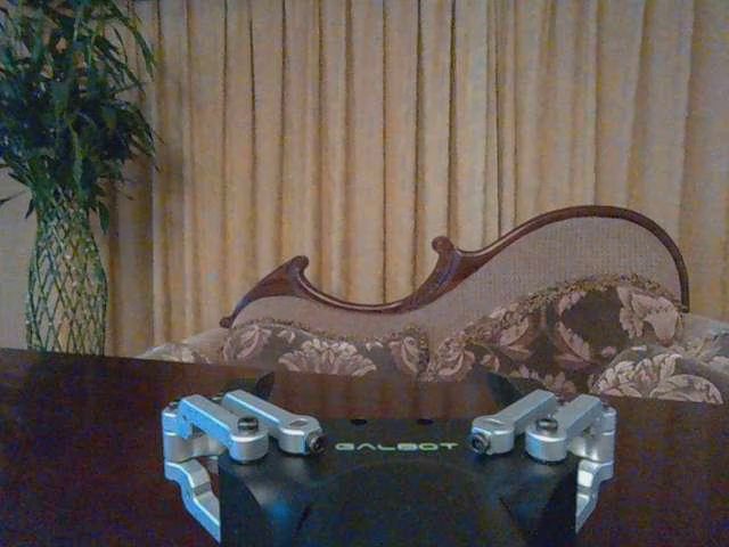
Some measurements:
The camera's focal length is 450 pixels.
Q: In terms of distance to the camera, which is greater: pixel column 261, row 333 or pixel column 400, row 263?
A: pixel column 400, row 263
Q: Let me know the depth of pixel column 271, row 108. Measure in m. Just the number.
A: 2.30
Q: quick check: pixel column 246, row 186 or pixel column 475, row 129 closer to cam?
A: pixel column 475, row 129
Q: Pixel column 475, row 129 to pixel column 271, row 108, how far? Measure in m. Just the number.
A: 1.04
